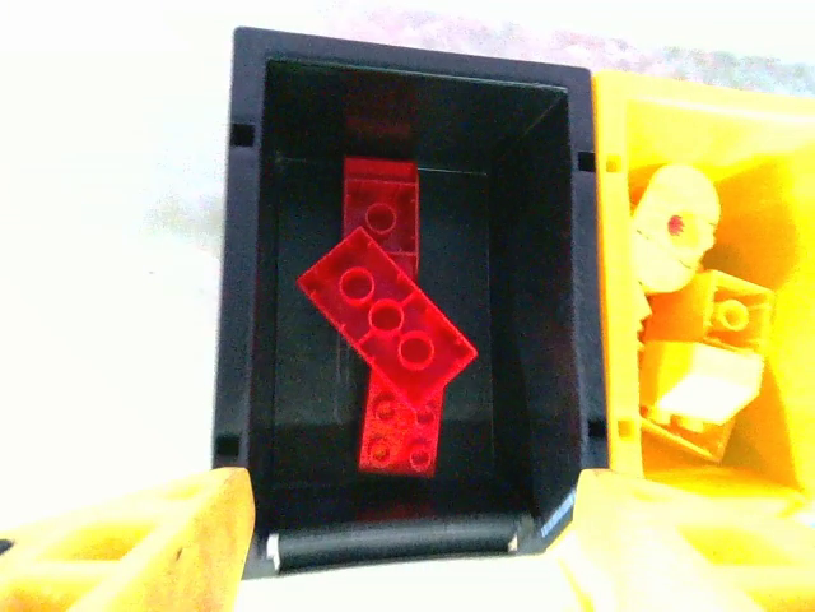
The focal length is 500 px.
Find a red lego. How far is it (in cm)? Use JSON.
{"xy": [409, 343], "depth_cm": 18.2}
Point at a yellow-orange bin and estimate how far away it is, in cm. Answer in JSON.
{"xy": [751, 140], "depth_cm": 20.6}
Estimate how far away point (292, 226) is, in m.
0.222
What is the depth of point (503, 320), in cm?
22.0
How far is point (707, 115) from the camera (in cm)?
18.6
